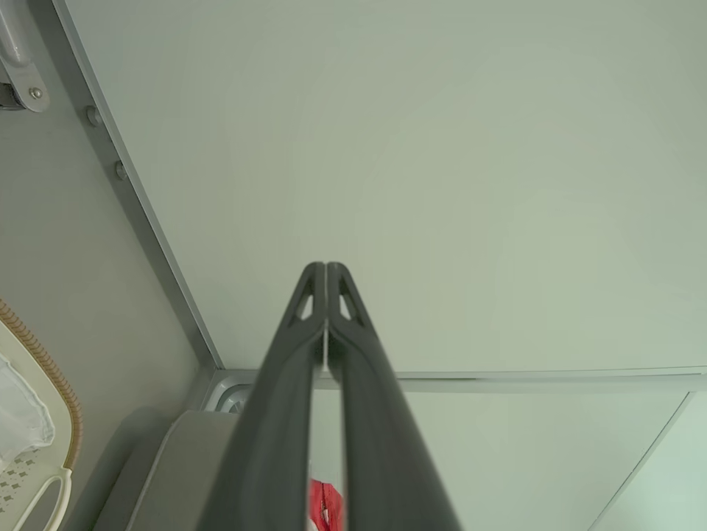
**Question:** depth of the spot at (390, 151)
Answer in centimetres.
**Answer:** 57.1

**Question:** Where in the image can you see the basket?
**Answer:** (57, 399)

